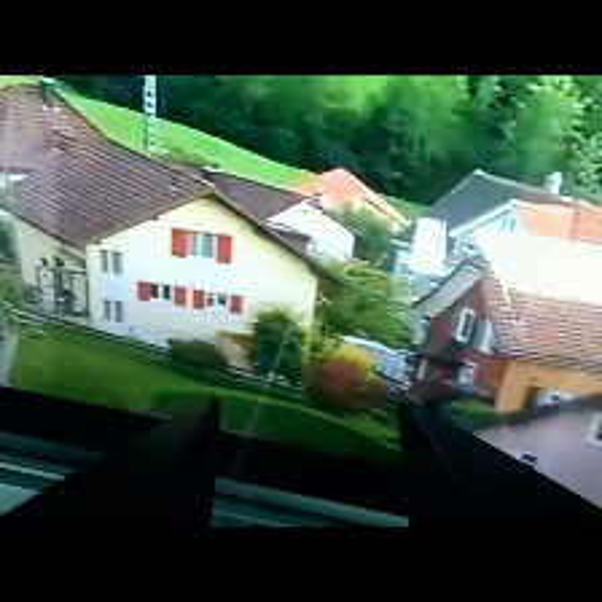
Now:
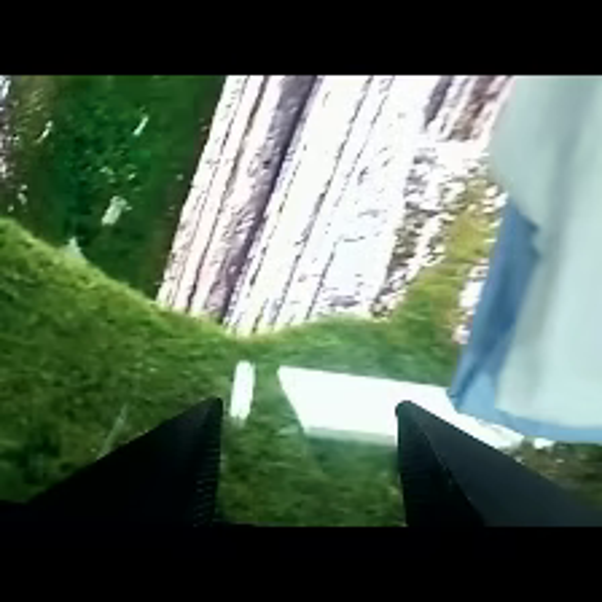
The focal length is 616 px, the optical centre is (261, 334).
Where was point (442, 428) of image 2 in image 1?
on the gripper
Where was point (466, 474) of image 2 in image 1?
on the gripper
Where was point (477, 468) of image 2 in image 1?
on the gripper
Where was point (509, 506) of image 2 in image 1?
on the gripper
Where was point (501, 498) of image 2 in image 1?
on the gripper
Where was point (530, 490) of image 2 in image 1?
on the gripper
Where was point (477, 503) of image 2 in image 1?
on the gripper
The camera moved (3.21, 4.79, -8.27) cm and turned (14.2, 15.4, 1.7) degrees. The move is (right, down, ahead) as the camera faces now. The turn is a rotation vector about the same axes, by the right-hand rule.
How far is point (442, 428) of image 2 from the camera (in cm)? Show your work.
Same point in image 1: it moves with the camera, so can't triangulate
Depth by eye: about 15.2 cm
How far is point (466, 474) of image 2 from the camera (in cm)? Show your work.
Same point in image 1: it moves with the camera, so can't triangulate
Depth by eye: about 13.4 cm
